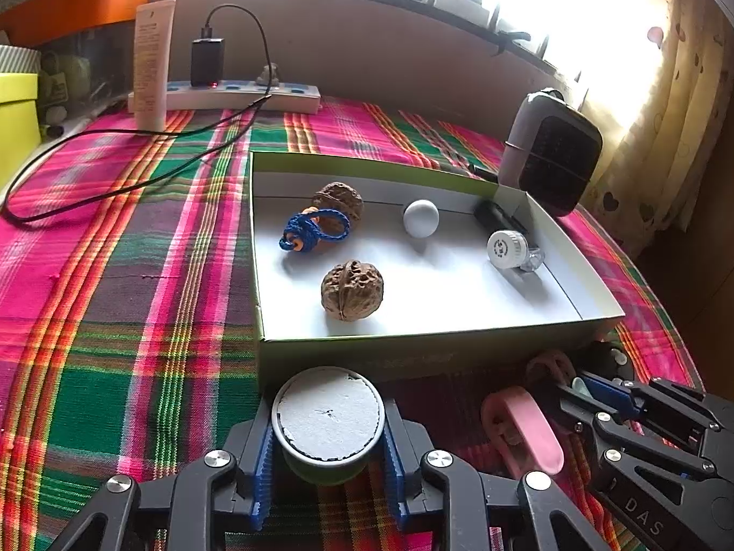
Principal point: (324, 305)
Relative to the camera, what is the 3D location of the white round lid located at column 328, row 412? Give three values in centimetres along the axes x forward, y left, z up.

9.6, -0.1, -3.1

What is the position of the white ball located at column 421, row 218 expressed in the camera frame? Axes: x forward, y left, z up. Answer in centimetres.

20.4, -6.2, 6.0

